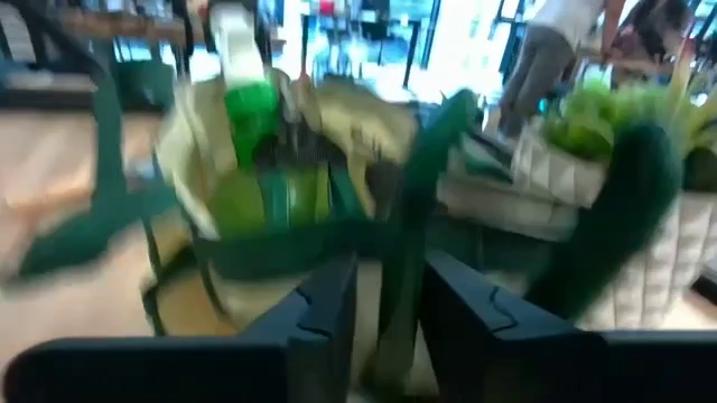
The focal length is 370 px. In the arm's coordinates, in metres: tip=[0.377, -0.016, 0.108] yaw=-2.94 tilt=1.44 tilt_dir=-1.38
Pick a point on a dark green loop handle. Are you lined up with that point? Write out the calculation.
Dark green loop handle: at (406, 242)
Spot straight below the gripper: (391, 262)
Error right in the picture ≈ 0.001 m
Error up in the picture ≈ -0.009 m (measured parallel to the ground, though from here the point appears above the landing spot)
Picture right, in the arm's axes = (cos(yaw), sin(yaw)) = (cos(-2.94), sin(-2.94)) = (-0.980, -0.200)
Picture up, in the arm's axes = (-sin(yaw), cos(yaw)) = (0.200, -0.980)
Move = error right · picture right + error up · picture up = 0.001 · (-0.980, -0.200) + (-0.009) · (0.200, -0.980) = (-0.003, 0.009) m
Goal = tip + move = (0.377, -0.016) + (-0.003, 0.009) = (0.374, -0.007) m
Distance to move = √((-0.003)² + 0.009²) = 0.009 m
Lined up (within 0.02 m)? 0.009 < 0.02, so yes
